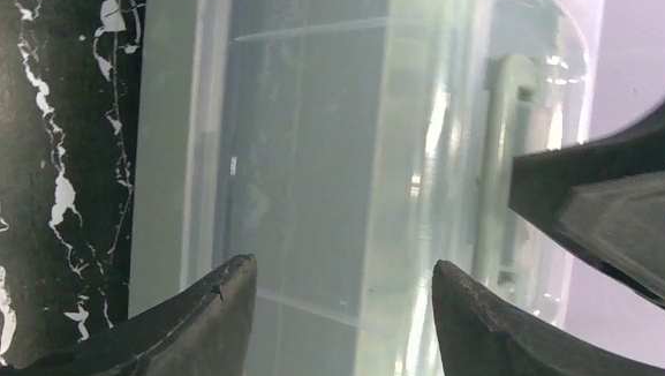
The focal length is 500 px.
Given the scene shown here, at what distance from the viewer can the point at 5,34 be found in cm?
25.8

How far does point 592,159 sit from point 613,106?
0.66 metres

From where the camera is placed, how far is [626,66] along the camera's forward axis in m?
0.76

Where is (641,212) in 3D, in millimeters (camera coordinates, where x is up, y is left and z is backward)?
(-8, -96, -151)

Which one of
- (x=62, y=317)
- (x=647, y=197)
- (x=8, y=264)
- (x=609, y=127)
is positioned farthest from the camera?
(x=609, y=127)

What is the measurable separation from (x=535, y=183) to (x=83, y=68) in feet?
0.82

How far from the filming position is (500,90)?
20.8cm

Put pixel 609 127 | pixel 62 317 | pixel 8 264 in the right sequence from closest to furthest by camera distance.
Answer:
pixel 8 264, pixel 62 317, pixel 609 127

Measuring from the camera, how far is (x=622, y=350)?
2.671 feet

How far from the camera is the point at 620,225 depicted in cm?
15.1

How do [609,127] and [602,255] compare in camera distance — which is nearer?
[602,255]

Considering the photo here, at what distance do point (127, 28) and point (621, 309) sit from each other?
2.773 feet

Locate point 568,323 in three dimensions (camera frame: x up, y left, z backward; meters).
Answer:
(-0.244, -0.426, -0.870)

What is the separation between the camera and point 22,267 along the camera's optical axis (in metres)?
0.27

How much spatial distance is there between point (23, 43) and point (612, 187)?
28.2 cm

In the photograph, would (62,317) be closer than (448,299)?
No

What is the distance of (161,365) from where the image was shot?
0.08 meters

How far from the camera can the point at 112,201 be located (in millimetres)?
307

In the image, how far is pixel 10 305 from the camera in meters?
0.27

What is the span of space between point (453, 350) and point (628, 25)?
81.6 centimetres

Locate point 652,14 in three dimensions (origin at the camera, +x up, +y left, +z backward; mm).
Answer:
(258, -478, -729)

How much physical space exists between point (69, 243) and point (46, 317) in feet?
0.14

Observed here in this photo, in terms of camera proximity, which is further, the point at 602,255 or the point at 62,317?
the point at 62,317
